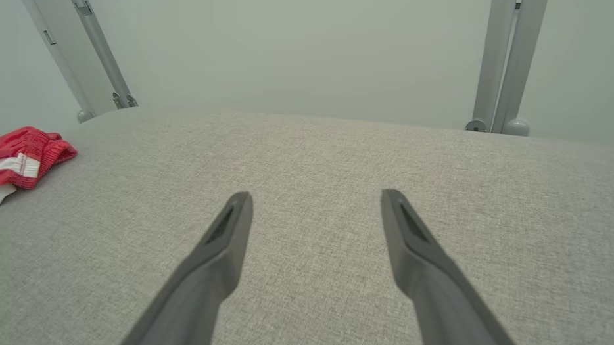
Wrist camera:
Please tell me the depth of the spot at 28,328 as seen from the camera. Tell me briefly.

Depth: 20.3 centimeters.

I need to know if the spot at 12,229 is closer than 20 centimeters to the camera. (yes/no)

no

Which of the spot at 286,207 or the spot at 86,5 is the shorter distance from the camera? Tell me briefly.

the spot at 286,207

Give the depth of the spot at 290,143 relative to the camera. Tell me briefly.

I'd estimate 34.9 centimeters.

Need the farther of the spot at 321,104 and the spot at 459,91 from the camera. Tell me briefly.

The spot at 321,104, by depth.

